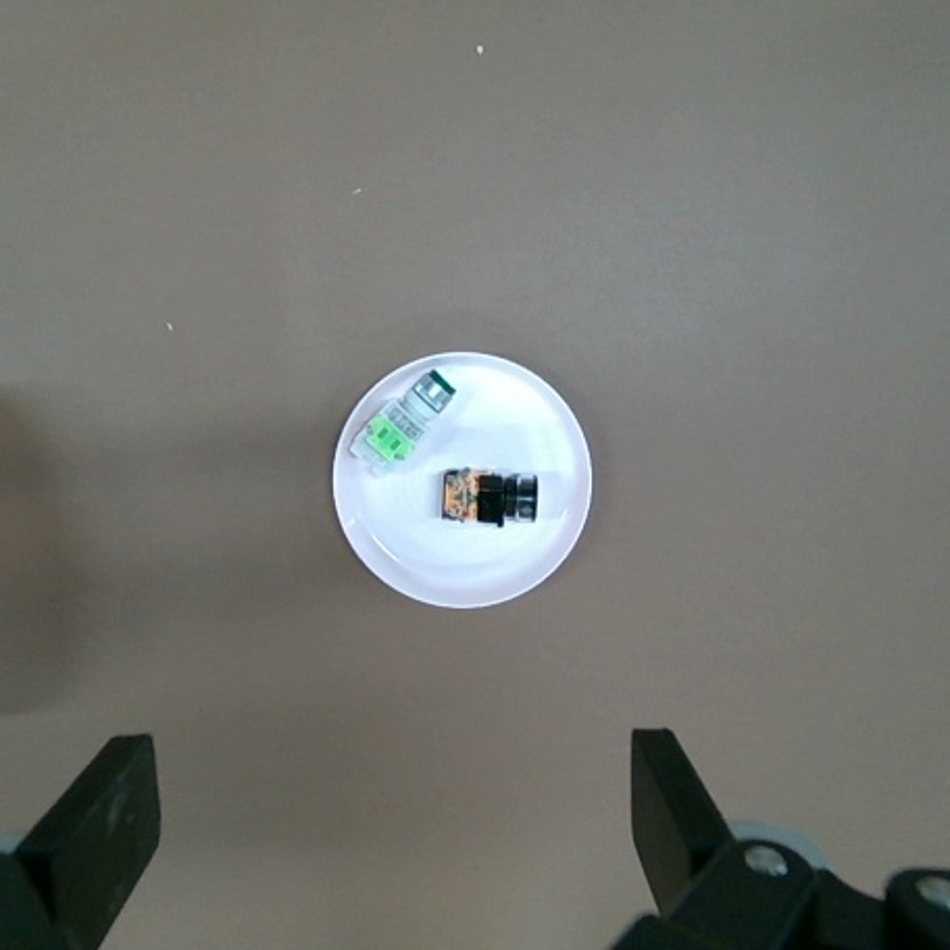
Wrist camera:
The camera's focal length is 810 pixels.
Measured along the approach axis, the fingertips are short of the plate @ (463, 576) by 42.8 cm.
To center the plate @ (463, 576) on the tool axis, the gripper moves 2.7 cm right and 8.1 cm down.
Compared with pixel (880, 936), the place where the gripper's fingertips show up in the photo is higher.
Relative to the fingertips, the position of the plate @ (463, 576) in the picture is higher.
